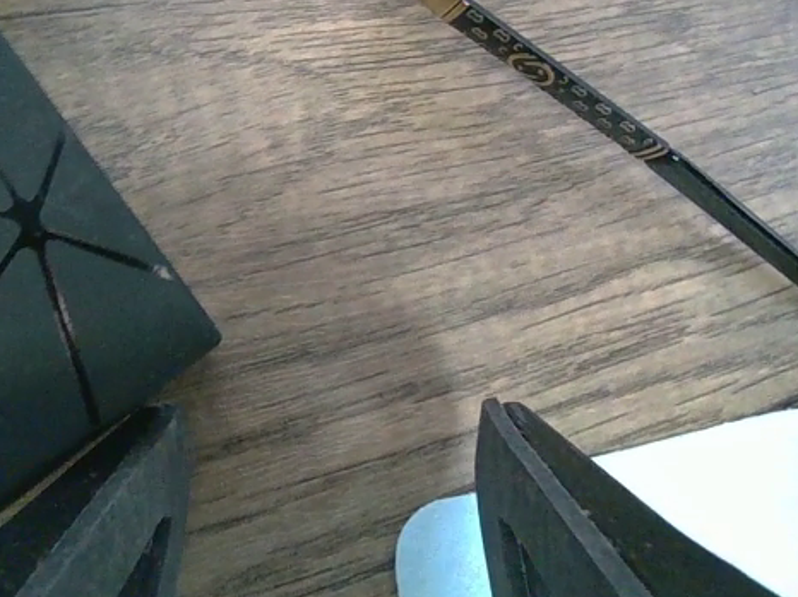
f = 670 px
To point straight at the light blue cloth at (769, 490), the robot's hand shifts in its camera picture down.
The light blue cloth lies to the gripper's right.
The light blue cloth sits 115 millimetres from the camera.
